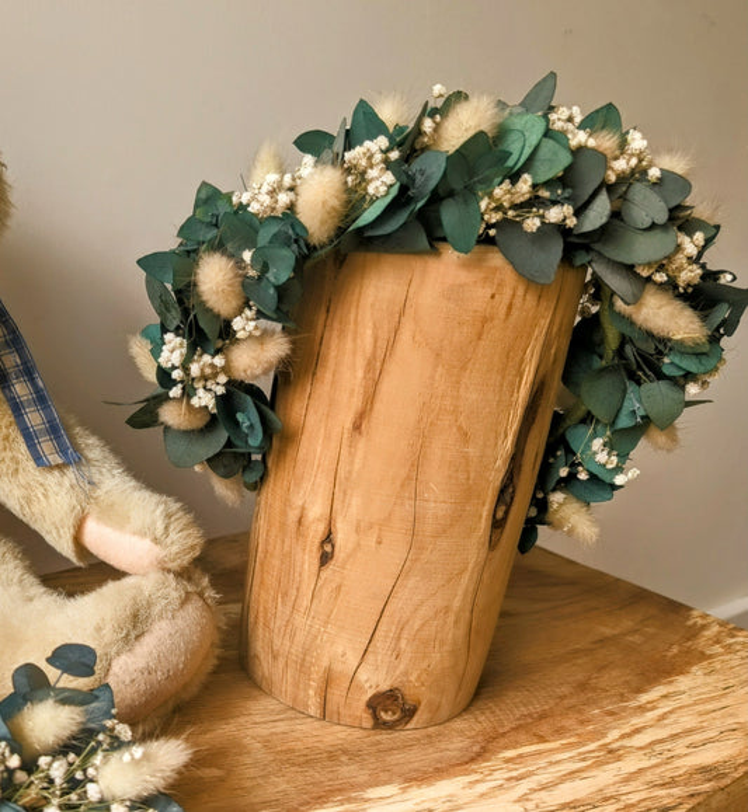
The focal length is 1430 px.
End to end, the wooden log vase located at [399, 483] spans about 20.3 centimetres.
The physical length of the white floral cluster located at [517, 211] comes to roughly 3.7 centimetres.
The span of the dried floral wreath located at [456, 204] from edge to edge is 23.6 centimetres.
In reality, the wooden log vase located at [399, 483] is 11.1 centimetres wide.
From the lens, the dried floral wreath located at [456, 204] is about 55.7 centimetres away.
